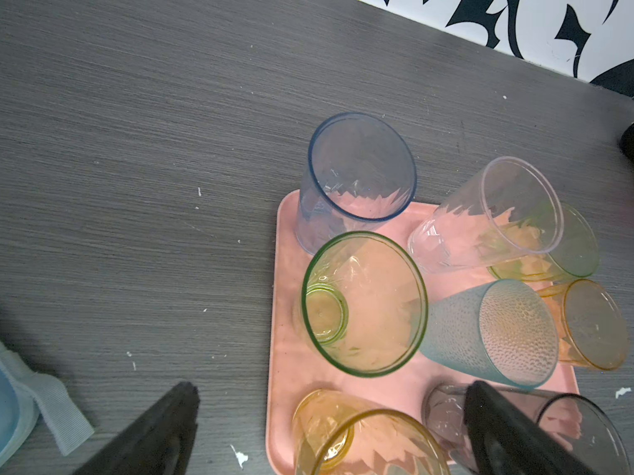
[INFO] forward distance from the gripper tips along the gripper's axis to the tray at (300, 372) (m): 0.133
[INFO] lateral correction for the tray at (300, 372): left
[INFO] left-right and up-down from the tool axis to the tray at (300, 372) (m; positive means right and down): (-0.026, 0.149)
